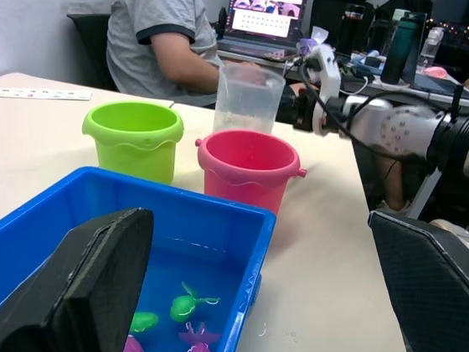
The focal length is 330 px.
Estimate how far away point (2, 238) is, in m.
0.24
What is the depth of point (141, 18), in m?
0.87
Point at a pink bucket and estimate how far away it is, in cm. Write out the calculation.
Pixel: (256, 174)
Opposite edges: (198, 153), (288, 178)
Span in pixels = sqrt((288 - 198)^2 + (178 - 153)^2) = 93 px
True span ≈ 10.0 cm
Depth = focal length * true span / span in pixels = 330 * 10.0 / 93 = 35.5 cm
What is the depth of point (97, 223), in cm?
7.6
